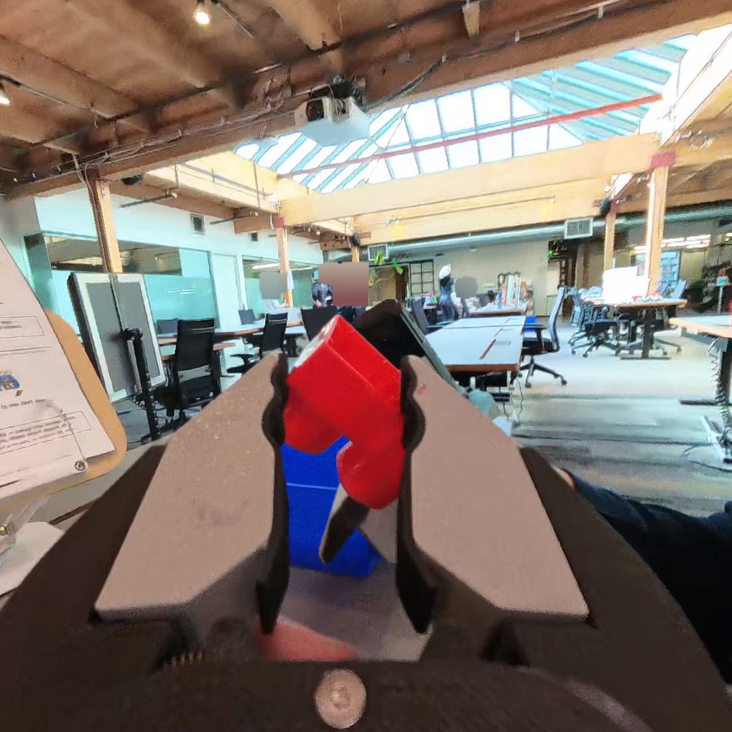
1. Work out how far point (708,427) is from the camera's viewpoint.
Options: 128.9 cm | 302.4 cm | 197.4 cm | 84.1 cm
302.4 cm
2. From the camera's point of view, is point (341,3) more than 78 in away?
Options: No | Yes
Yes
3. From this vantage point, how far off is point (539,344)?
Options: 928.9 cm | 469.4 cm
469.4 cm
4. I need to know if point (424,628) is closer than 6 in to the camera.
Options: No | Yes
Yes
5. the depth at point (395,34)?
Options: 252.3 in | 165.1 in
165.1 in
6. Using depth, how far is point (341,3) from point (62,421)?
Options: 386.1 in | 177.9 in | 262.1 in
177.9 in
